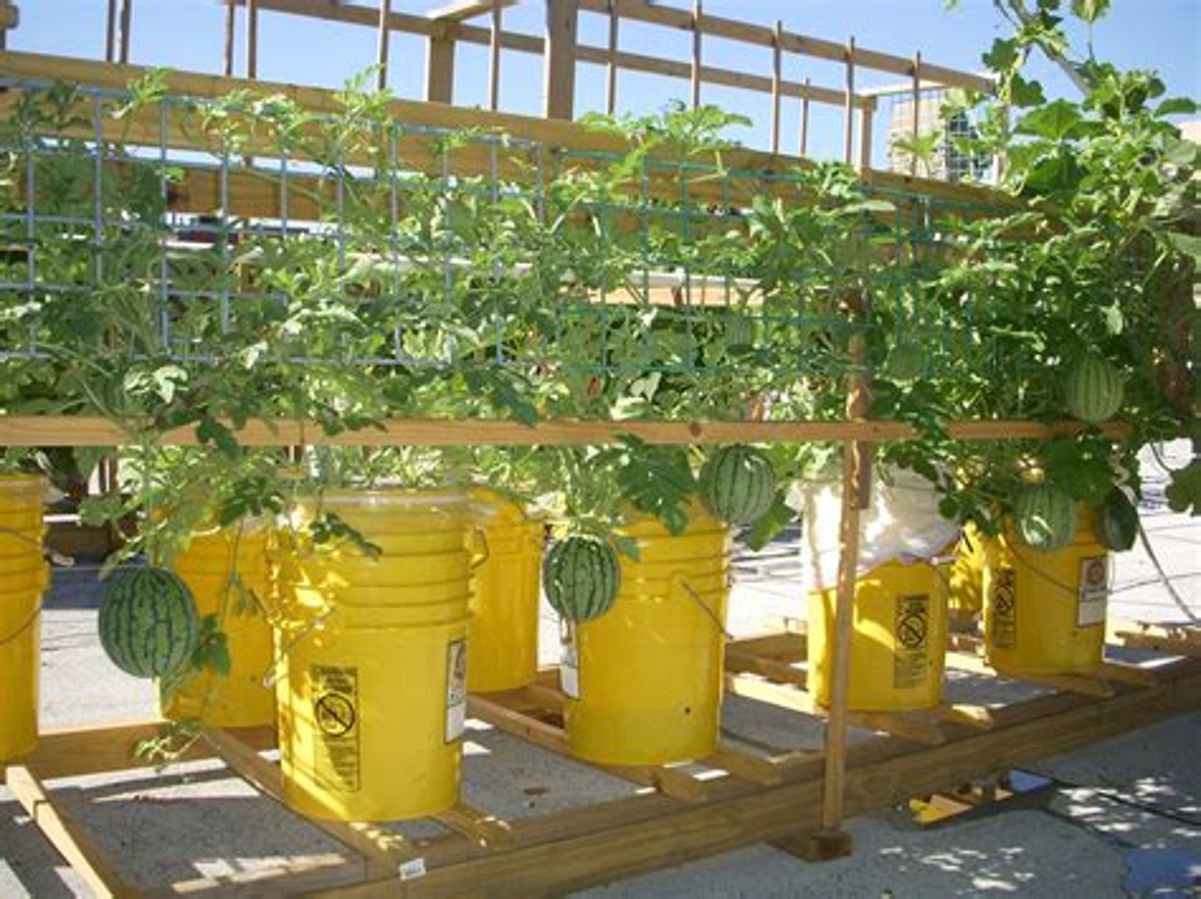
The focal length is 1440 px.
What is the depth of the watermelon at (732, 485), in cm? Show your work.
Edges: (737, 445), (737, 526)
True size ≈ 18.0 cm
Size in pixels = 526 - 445 = 81 px
Distance = focal length × true size / size in pixels = 1440 × 18.0 / 81 = 320.0 cm
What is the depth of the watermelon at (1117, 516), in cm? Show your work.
Edges: (1117, 487), (1117, 552)
True size ≈ 18.6 cm
Size in pixels = 552 - 487 = 65 px
Distance = focal length × true size / size in pixels = 1440 × 18.6 / 65 = 412.1 cm
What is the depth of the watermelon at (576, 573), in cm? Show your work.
Edges: (580, 534), (580, 622)
True size ≈ 18.7 cm
Size in pixels = 622 - 534 = 88 px
Distance = focal length × true size / size in pixels = 1440 × 18.7 / 88 = 306.0 cm
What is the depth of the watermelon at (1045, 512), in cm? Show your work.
Edges: (1044, 483), (1044, 549)
True size ≈ 17.8 cm
Size in pixels = 549 - 483 = 66 px
Distance = focal length × true size / size in pixels = 1440 × 17.8 / 66 = 388.4 cm
